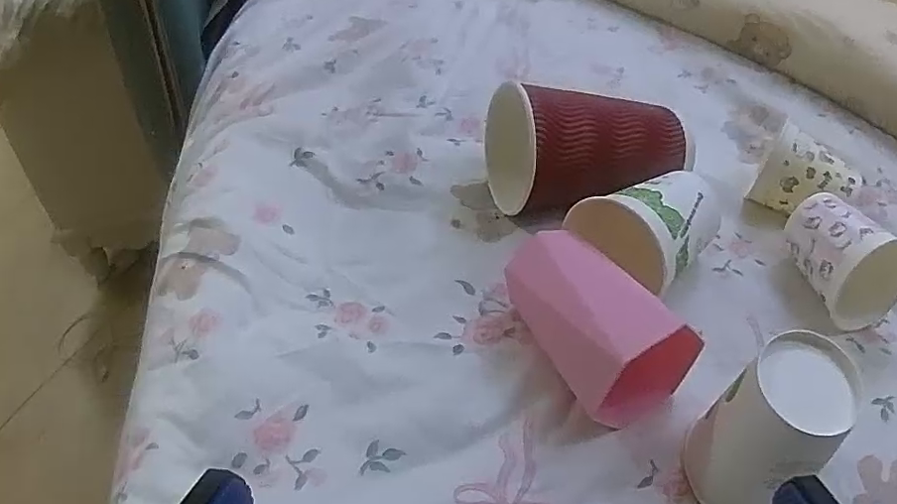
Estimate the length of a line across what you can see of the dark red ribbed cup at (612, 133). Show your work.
True span ≈ 13.5 cm
Opposite edges: (485, 152), (682, 124)
Span in the image = sqrt((682 - 485)^2 + (152 - 124)^2) = 199 px
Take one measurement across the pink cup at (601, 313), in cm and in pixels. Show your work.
True span ≈ 5.6 cm
Opposite edges: (554, 365), (633, 279)
Span in the image = sqrt((633 - 554)^2 + (365 - 279)^2) = 117 px
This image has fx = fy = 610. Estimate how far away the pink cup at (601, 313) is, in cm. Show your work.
Depth = focal length * true span / span in the image = 610 * 5.6 / 117 = 29.2 cm
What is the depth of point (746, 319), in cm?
35.0
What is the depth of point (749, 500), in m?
0.253
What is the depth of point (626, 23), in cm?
60.5
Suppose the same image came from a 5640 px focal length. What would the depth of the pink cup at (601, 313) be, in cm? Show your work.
Depth = focal length * true span / span in the image = 5640 * 5.6 / 117 = 269.9 cm
